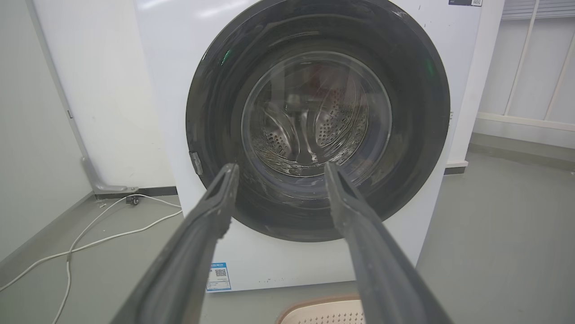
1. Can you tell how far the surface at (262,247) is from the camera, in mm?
568 mm.
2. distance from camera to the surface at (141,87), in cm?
94.8 cm.
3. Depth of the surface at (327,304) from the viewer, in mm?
482 mm.
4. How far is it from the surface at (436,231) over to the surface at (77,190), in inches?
62.7 in.
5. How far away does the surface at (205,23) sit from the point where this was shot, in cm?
36.6 cm.
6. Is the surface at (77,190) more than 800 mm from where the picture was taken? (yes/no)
Yes.
